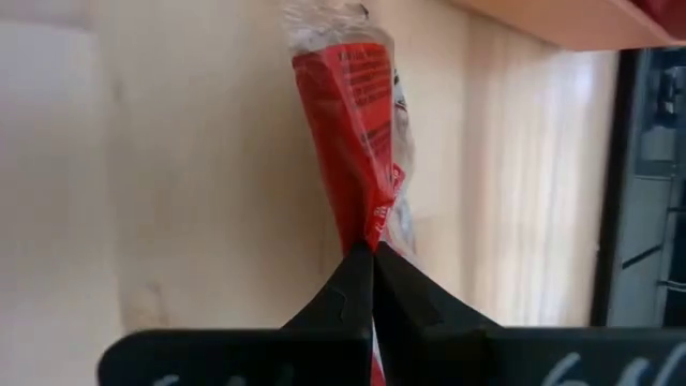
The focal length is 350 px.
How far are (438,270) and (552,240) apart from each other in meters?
0.168

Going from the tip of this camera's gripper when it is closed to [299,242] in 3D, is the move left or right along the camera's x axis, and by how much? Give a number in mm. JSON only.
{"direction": "left", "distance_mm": 30}

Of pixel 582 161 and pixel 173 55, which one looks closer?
pixel 173 55

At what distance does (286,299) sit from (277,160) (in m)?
0.065

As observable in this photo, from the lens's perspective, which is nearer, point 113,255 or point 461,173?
point 113,255

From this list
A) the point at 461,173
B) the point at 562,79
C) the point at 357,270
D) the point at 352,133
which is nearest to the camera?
the point at 357,270

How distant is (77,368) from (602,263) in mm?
505

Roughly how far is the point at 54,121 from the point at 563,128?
0.368 m

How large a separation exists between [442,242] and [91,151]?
0.641 feet

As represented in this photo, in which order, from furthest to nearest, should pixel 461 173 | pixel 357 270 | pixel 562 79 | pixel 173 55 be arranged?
pixel 562 79, pixel 461 173, pixel 173 55, pixel 357 270

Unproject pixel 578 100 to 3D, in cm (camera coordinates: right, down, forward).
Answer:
(23.0, -9.1, 33.4)

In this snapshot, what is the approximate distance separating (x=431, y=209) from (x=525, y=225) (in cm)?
12.5

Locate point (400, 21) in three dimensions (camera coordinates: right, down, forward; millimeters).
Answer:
(33, -97, 194)

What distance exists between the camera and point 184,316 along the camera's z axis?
0.443 ft

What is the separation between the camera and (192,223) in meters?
0.134

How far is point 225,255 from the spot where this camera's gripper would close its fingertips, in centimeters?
6.8

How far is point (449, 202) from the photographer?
232mm

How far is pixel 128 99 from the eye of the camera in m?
0.120

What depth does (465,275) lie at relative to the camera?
249mm

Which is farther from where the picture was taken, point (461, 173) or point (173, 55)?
point (461, 173)

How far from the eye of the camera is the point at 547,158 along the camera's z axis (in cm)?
30.9

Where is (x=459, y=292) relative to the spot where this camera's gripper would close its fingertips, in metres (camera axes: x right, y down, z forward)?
(0.073, 0.051, 0.137)

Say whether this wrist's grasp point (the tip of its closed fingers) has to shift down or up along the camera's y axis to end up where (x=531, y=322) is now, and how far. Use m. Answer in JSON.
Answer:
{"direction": "down", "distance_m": 0.099}

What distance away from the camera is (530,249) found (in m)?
0.303

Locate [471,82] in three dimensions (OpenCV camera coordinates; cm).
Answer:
(8.8, -7.7, 23.5)

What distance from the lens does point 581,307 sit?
1.264 ft

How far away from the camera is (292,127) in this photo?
160 mm
